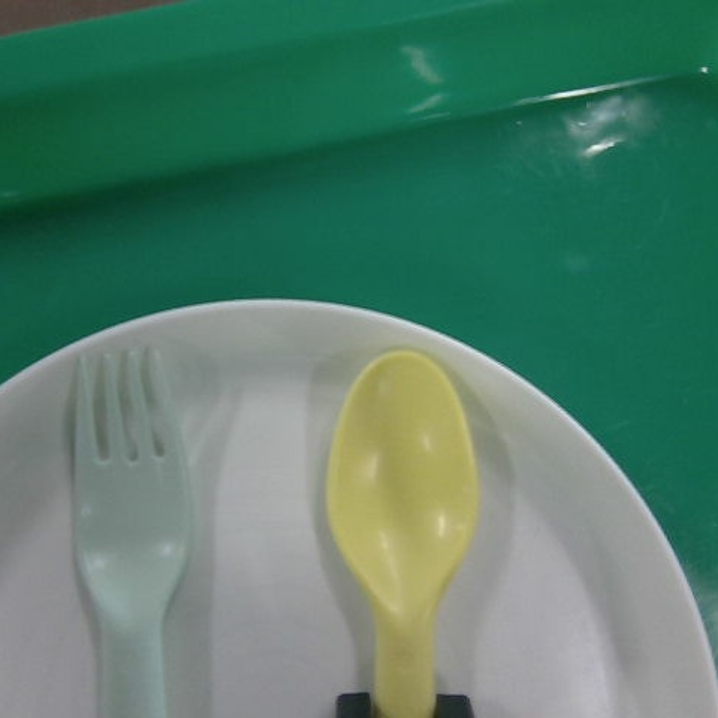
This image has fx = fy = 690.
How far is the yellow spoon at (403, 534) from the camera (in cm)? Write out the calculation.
True span ~ 3.1 cm
Opposite edges: (332, 534), (474, 534)
Span in the image = 474 - 332 = 142 px
Depth = focal length * true span / span in the image = 690 * 3.1 / 142 = 15.1 cm
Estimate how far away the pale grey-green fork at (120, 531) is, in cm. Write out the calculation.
True span ~ 2.5 cm
Opposite edges: (74, 531), (190, 531)
Span in the image = 190 - 74 = 116 px
Depth = focal length * true span / span in the image = 690 * 2.5 / 116 = 14.9 cm
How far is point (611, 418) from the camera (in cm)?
17.1
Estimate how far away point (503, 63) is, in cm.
16.7
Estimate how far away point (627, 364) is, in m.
0.173
